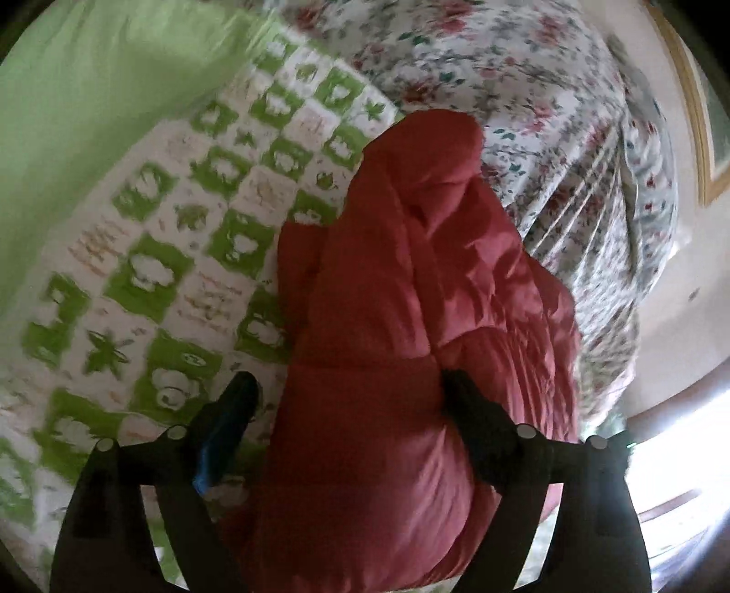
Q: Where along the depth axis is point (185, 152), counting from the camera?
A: Point (185, 152) sits about 15.7 cm away.
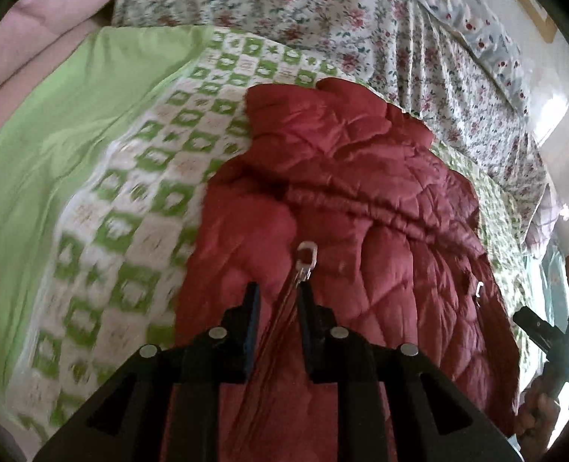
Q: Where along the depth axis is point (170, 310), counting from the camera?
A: Point (170, 310) sits about 16.5 cm away.
